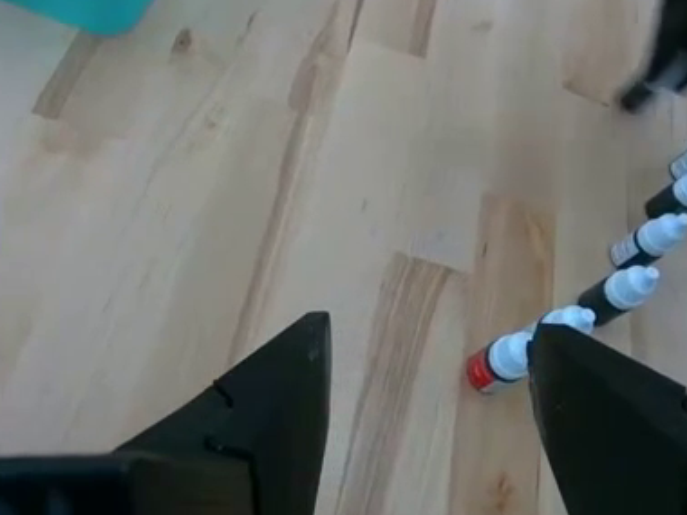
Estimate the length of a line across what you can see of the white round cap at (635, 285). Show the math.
Physical size ≈ 2.4 cm
Edge pixels: (606, 296), (659, 278)
Size in the image = √((659 − 606)² + (296 − 278)²) = 56 px
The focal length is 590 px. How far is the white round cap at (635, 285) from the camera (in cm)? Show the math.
Distance from the camera = focal length × physical size ÷ size in the image = 590 × 2.4 ÷ 56 = 25.3 cm
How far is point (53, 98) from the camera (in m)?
0.270
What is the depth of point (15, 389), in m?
0.215
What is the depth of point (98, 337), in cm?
23.0
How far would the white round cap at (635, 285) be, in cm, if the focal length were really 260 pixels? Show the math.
Distance from the camera = focal length × physical size ÷ size in the image = 260 × 2.4 ÷ 56 = 11.1 cm
